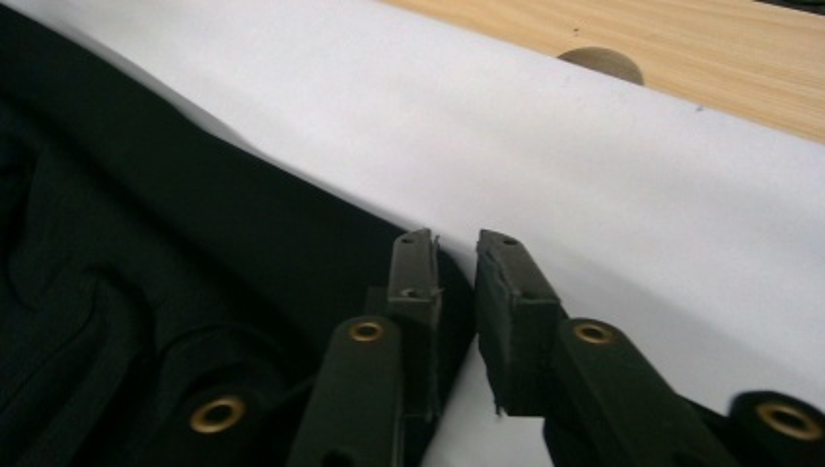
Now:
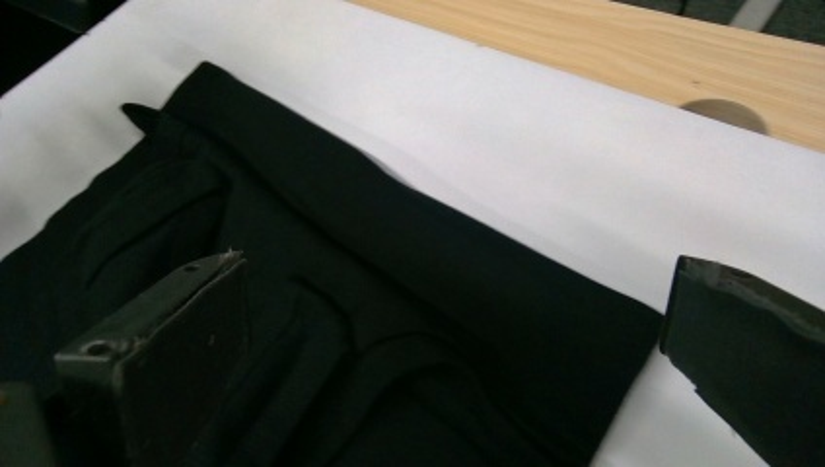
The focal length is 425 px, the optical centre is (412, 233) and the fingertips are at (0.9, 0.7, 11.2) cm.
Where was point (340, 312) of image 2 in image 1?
[138, 306]
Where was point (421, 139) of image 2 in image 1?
[273, 96]
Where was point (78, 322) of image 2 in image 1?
out of view
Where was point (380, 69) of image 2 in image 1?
[236, 19]
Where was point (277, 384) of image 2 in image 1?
[70, 394]
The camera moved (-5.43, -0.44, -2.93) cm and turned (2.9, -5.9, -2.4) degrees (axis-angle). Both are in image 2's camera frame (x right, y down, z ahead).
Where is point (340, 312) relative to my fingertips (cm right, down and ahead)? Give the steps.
In image 1: (138, 306)
Lens distortion: small
Without the rotation = (138, 306) rotated by (-2.9, 5.9, 2.4) degrees = (191, 313)
Shift in x = 191 - 340 = -149 px
Pixels from centre = 191 - 412 = -221 px
Depth = (focal length * move right - pixels from centre * move ahead) / shift = (425 * (-5.43) - (-221) * (-2.93)) / (-149) = (-2307.75 - 647.53) / (-149) = -2955.28 / (-149) = 19.8 cm
Right of the camera = (x - centre x) * depth / focal length = (340 - 412) * 19.8 / 425 = -3.4 cm
Down from the camera = (y - centre y) * depth / focal length = (312 - 233) * 19.8 / 425 = 3.7 cm
Offset = (right, down, depth) - fingertips = (-3.4, 3.7, 19.8) - (0.9, 0.7, 11.2) = (-4.3, 3.0, 8.6) cm
Between the fingers? no
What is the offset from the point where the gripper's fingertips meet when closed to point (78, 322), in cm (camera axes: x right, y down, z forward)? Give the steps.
In image 1: out of view, so can't triangulate
Estimated depth: about 24.8 cm
Right of the camera: about -19.7 cm
Down from the camera: about 5.2 cm
Offset = (right, down, depth) - fingertips = (-19.7, 5.2, 24.8) - (0.9, 0.7, 11.2) = (-20.6, 4.5, 13.6) cm
Between the fingers? no
